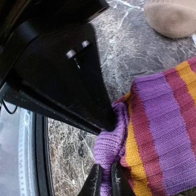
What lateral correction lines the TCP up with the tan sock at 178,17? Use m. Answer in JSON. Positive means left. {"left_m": -0.058}
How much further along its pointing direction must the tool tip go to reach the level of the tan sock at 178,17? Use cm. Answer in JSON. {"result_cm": 4.8}
